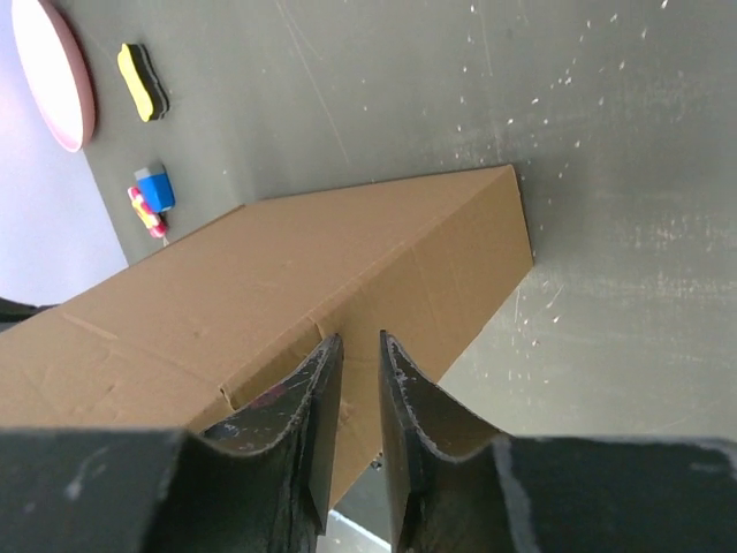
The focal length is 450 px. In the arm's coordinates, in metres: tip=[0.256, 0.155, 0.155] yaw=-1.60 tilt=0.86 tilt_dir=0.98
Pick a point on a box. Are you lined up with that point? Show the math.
Box: pixel (177, 340)
Spot straight below the gripper: (545, 235)
Error right in the picture ≈ -0.060 m
Error up in the picture ≈ -0.012 m
Picture right, in the arm's axes = (cos(yaw), sin(yaw)) = (cos(-1.60), sin(-1.60)) = (-0.029, -1.000)
Picture up, in the arm's axes = (-sin(yaw), cos(yaw)) = (1.000, -0.029)
Move = error right * picture right + error up * picture up = -0.060 * (-0.029, -1.000) + (-0.012) * (1.000, -0.029) = (-0.010, 0.060) m
Target = tip + move = (0.256, 0.155) + (-0.010, 0.060) = (0.246, 0.215) m
Distance to move = sqrt((-0.010)^2 + 0.060^2) = 0.061 m
Lined up (within 0.02 m)? 0.061 >= 0.02, so no
